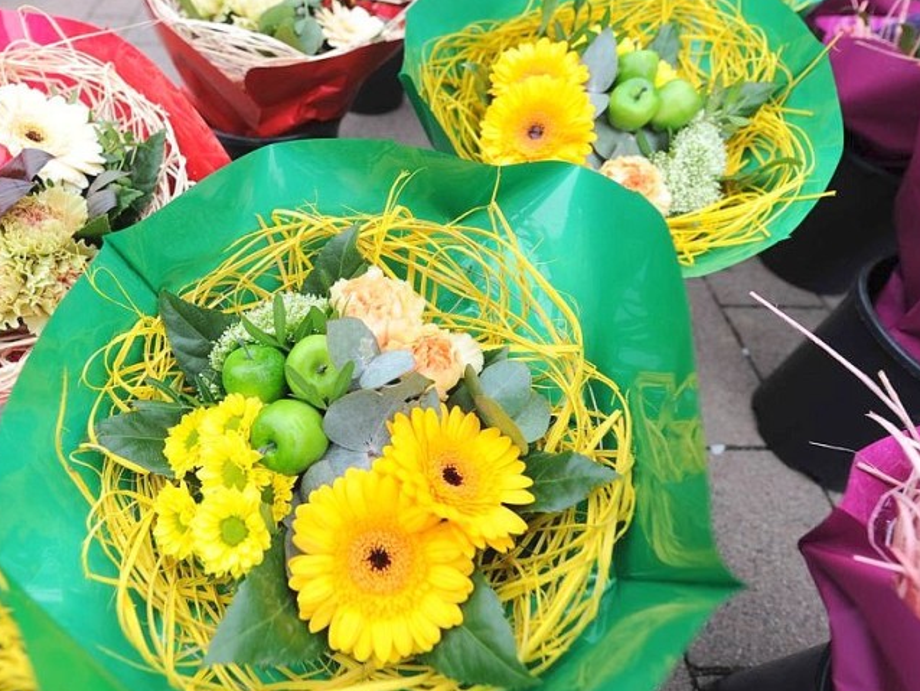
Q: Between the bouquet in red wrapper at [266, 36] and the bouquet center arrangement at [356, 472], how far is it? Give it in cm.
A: ~46.4 cm
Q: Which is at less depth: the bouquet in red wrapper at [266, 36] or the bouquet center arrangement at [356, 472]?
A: The bouquet center arrangement is closest.
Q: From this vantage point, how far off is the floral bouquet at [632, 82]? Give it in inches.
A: It's 25.1 in away.
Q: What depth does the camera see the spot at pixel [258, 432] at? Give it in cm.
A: It's roughly 43.1 cm from the lens.
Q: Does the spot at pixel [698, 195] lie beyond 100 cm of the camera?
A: no
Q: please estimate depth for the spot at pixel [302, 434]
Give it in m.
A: Close to 0.432 m.
